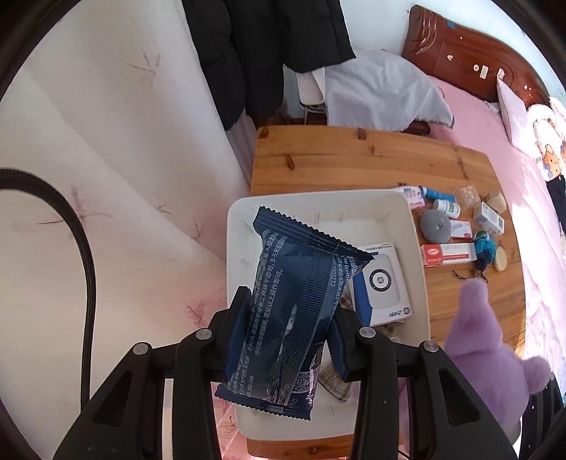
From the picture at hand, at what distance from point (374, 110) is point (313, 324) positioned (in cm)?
79.6

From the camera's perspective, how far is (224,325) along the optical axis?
0.08 m

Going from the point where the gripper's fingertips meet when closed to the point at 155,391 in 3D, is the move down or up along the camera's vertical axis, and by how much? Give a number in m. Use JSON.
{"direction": "down", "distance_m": 0.020}

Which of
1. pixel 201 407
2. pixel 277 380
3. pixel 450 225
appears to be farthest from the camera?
pixel 450 225

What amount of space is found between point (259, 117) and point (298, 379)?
0.73m

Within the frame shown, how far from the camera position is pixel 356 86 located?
24.03 inches

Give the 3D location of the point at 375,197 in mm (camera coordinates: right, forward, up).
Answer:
(142, 305, 59)

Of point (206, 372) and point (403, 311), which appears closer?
point (206, 372)

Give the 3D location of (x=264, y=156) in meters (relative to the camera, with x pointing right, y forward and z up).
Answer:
(-0.037, 0.437, 0.170)

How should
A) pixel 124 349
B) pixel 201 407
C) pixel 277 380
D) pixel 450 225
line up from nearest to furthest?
pixel 201 407 < pixel 277 380 < pixel 124 349 < pixel 450 225

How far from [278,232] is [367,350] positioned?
0.06 meters

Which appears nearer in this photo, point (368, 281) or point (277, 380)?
point (277, 380)

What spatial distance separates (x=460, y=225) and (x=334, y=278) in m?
0.39

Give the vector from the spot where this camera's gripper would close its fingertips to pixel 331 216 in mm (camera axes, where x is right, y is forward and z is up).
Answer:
(79, 212, 67)

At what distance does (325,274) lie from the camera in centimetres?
9.2

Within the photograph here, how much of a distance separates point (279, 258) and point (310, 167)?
0.36 m

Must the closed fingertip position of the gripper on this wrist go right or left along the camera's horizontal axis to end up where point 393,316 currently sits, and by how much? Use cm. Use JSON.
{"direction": "right", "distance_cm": 14.7}

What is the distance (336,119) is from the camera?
67.7 cm

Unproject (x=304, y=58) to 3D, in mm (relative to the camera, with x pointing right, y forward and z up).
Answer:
(59, 444, 489)

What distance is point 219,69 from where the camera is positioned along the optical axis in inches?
15.53

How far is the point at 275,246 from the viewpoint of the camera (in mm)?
96

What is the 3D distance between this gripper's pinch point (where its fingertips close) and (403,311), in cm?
20.9

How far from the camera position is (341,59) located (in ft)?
1.50

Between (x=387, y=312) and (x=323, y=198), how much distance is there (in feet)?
0.60

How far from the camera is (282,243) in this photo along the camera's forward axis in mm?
96

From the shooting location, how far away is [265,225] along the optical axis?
100 millimetres

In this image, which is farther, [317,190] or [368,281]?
[317,190]
